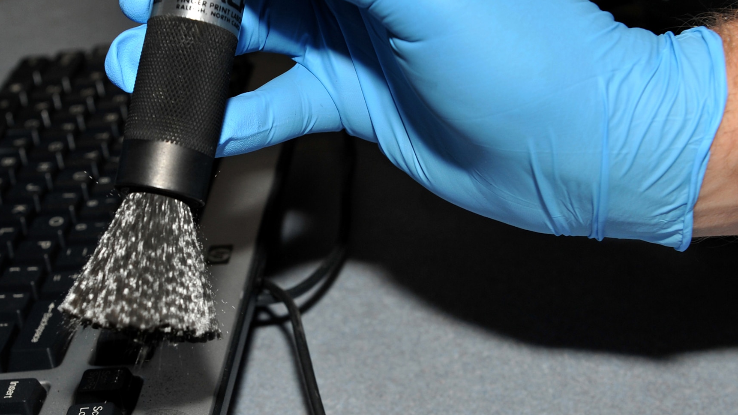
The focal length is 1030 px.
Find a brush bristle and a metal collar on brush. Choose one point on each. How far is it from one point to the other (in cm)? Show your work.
Brush bristle: at (146, 273), depth ≈ 33.2 cm
Metal collar on brush: at (165, 170), depth ≈ 33.0 cm
Offset in the image plane ≈ 3.4 cm
Depth offset = 33.2 − 33.0 = 0.2 cm
Distance = √(offset in the image plane² + depth offset²) = √(3.4² + 0.2²) = 3.4 cm
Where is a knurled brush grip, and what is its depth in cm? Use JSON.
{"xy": [181, 85], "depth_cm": 33.7}
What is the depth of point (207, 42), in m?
0.342
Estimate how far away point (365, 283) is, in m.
0.455
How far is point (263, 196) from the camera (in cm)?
45.4
